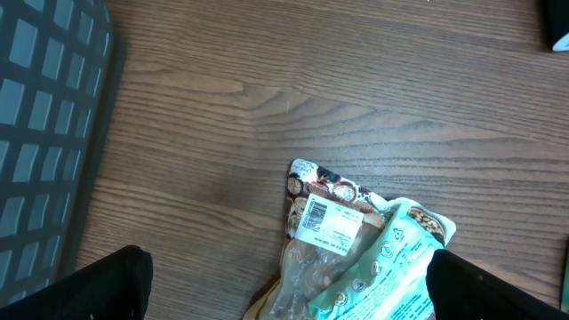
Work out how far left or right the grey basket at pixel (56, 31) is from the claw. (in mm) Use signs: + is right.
-152
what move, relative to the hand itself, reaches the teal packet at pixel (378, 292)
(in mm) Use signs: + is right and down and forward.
(+72, +116, +84)
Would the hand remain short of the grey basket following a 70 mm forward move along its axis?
Yes.
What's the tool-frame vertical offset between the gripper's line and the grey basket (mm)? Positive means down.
-66
